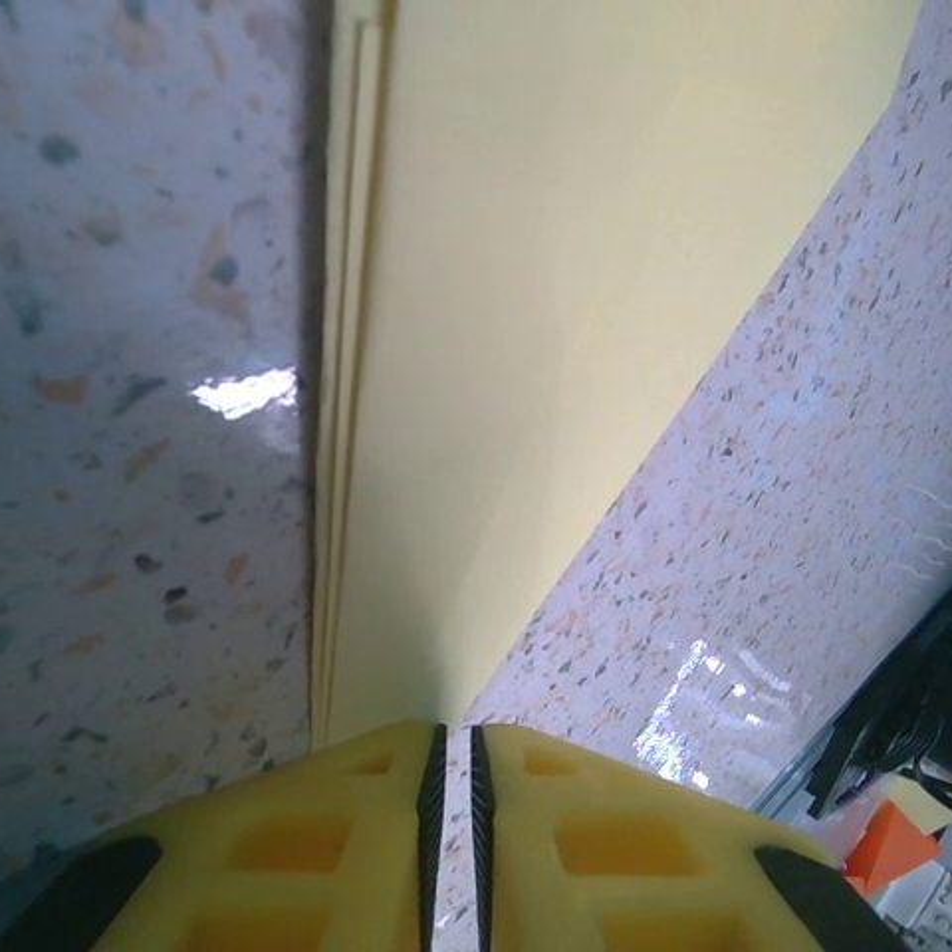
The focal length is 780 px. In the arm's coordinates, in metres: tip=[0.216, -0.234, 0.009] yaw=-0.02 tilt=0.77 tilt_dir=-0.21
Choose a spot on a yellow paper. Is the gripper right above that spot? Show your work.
Yellow paper: at (595, 177)
Going straight down, the gripper lands at: (432, 738)
Error right in the image: about 0.021 m
Error up in the image: about 0.063 m
Image right, in the arm's axes = (cos(yaw), sin(yaw)) = (cos(-0.02), sin(-0.02)) = (1.000, -0.020)
Image up, in the arm's axes = (-sin(yaw), cos(yaw)) = (0.020, 1.000)
Move = error right * image right + error up * image up = 0.021 * (1.000, -0.020) + 0.063 * (0.020, 1.000) = (0.022, 0.063) m
New position = tip + move = (0.216, -0.234) + (0.022, 0.063) = (0.238, -0.171) m
Length of the move = sqrt(0.022^2 + 0.063^2) = 0.067 m
Lined up (within 0.02 m)? 0.067 >= 0.02, so no
